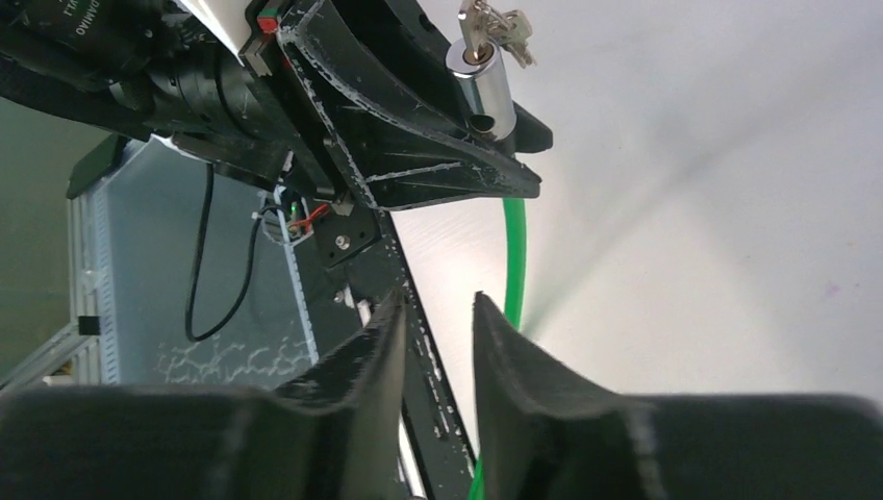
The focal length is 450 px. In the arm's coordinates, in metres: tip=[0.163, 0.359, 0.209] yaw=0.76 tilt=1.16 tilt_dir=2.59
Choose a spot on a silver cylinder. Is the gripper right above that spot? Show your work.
Silver cylinder: pixel (482, 78)
Going straight down, the gripper lands at: (584, 323)
Error right in the picture ≈ 0.015 m (measured in the arm's xy plane; from this camera angle, the point appears left of the landing spot)
Error up in the picture ≈ 0.080 m
Picture right, in the arm's axes = (cos(yaw), sin(yaw)) = (cos(0.76), sin(0.76)) = (0.725, 0.689)
Picture up, in the arm's axes = (-sin(yaw), cos(yaw)) = (-0.689, 0.725)
Move = error right · picture right + error up · picture up = 0.015 · (0.725, 0.689) + 0.080 · (-0.689, 0.725) = (-0.044, 0.068) m
Target = tip + move = (0.163, 0.359) + (-0.044, 0.068) = (0.119, 0.427) m
Distance to move = √((-0.044)² + 0.068²) = 0.081 m
Lined up (within 0.02 m)? 0.081 ≥ 0.02, so no
